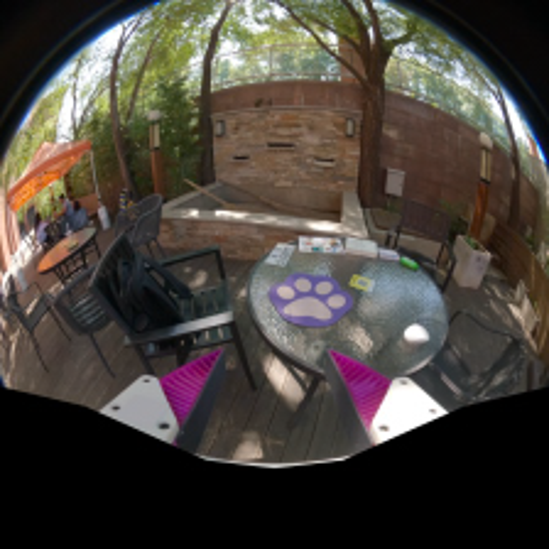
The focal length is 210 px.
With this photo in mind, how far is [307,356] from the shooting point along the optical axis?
1.679ft

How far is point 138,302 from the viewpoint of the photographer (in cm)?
67.3

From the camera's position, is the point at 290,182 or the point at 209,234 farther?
the point at 290,182

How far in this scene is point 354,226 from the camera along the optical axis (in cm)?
187.3

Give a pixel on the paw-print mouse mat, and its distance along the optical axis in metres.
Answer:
(310, 297), 0.693 metres

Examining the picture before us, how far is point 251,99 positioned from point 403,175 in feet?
9.638

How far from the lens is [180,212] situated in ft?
7.698

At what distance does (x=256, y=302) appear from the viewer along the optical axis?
680mm

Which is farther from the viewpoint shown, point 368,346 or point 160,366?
point 160,366

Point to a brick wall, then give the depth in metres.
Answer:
[295,136], 2.936 metres

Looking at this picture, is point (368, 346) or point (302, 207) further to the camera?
point (302, 207)

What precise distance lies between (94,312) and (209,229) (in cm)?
146.3

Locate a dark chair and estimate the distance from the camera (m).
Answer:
(109, 280), 0.619 m

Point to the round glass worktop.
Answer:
(368, 363)

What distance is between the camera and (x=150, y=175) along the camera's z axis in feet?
10.713

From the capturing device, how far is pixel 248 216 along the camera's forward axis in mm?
2093

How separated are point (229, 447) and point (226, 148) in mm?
4119

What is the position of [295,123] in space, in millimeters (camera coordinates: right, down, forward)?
(329, -2399, 2805)

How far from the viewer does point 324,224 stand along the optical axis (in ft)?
6.270

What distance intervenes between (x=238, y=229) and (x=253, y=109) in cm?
242.1

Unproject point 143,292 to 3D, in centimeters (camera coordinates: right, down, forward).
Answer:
(-47.7, 6.9, 67.2)
